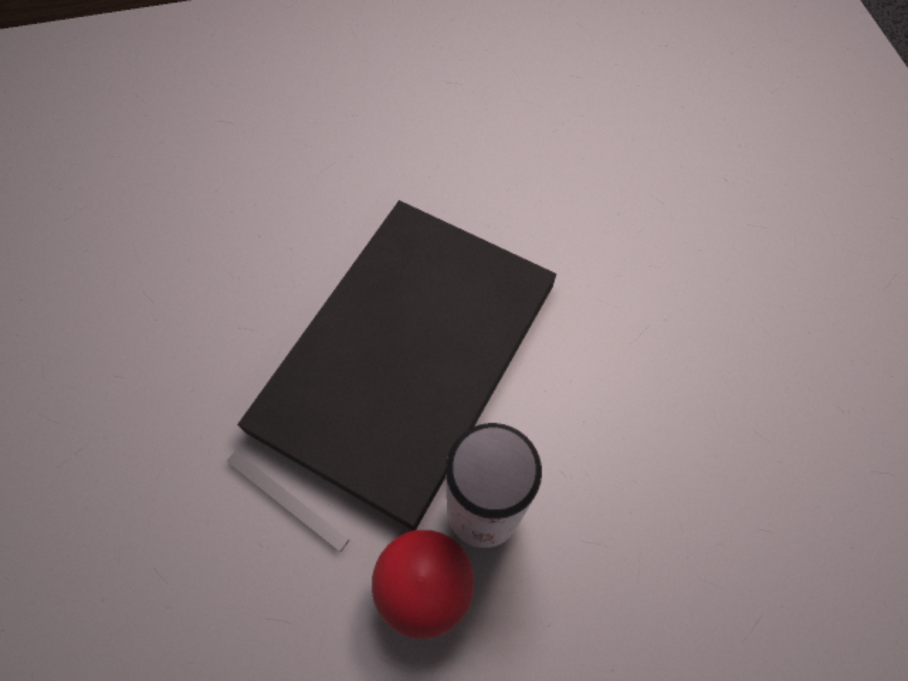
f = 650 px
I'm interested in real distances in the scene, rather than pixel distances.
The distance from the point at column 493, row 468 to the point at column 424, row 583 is 0.09 m.
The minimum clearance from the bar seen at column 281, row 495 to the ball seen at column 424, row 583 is 0.04 m.
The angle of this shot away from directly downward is 24 deg.
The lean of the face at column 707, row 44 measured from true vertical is 90 deg.
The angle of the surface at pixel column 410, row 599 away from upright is 67 deg.
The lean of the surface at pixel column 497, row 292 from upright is 90 deg.
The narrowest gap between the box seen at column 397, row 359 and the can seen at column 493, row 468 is 0.01 m.
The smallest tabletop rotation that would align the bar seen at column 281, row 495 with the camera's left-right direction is 36 deg.
